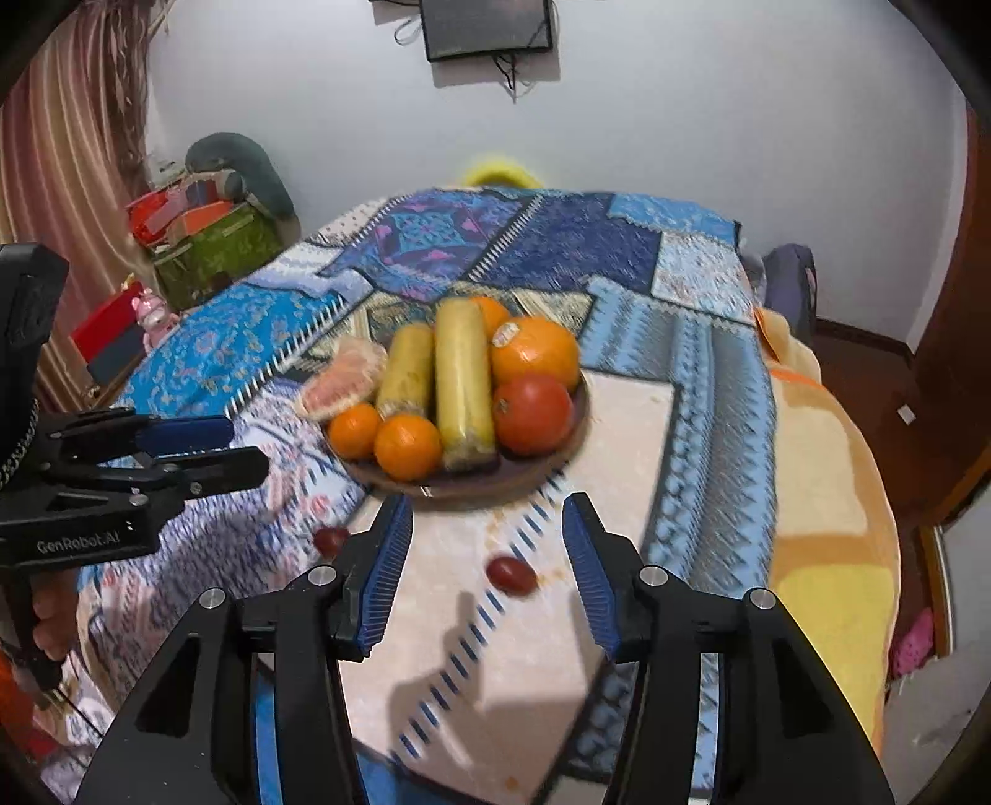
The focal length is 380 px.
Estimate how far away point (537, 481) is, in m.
0.231
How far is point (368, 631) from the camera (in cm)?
6.8
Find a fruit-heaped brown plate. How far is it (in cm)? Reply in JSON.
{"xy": [511, 476], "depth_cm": 21.5}
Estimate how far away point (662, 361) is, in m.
0.296
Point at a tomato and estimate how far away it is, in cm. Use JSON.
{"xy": [531, 406], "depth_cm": 21.4}
